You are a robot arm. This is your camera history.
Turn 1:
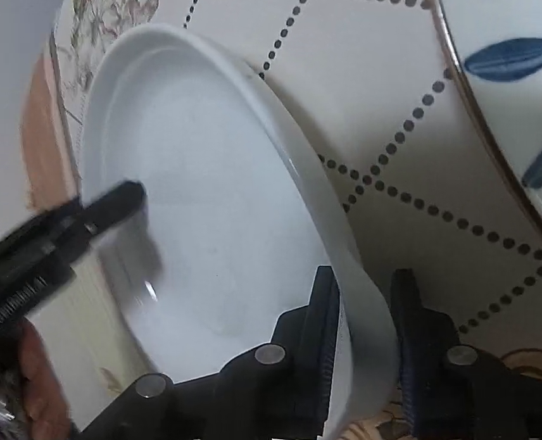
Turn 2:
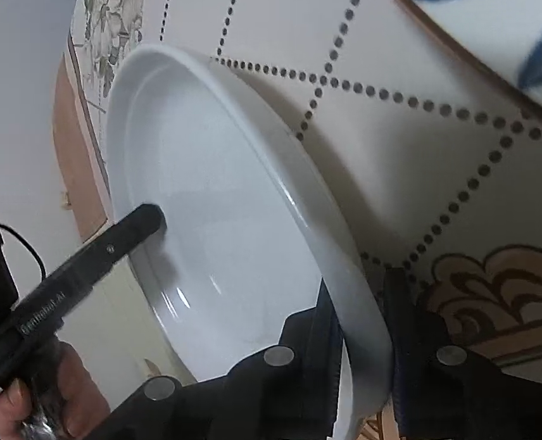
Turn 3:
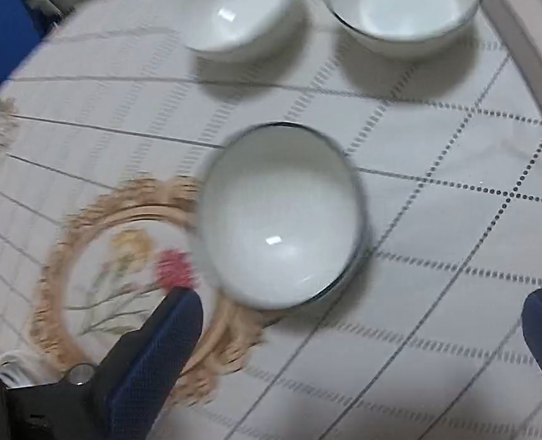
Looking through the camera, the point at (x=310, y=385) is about 27.3 centimetres away.
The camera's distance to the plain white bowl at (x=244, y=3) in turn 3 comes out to 32.0 centimetres.
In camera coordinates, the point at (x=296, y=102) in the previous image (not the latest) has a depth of 12.8 centimetres.
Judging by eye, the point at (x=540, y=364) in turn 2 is 9.1 centimetres from the camera.
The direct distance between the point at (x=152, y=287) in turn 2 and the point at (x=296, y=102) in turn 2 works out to 17.7 centimetres.
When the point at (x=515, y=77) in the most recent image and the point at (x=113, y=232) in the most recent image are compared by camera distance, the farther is the point at (x=113, y=232) in the most recent image.
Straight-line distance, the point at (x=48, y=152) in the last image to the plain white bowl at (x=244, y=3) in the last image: 30.2 centimetres.
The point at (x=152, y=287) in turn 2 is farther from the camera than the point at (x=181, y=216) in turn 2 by 4.9 centimetres.
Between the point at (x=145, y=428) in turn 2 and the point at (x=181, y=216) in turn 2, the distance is 14.9 centimetres.
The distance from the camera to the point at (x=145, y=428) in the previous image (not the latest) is 6.3 centimetres.
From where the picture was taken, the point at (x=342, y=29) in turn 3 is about 27.8 centimetres away.
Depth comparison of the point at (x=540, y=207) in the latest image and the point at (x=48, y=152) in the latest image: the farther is the point at (x=48, y=152) in the latest image.
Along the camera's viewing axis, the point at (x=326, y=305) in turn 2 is 9.7 centimetres out.
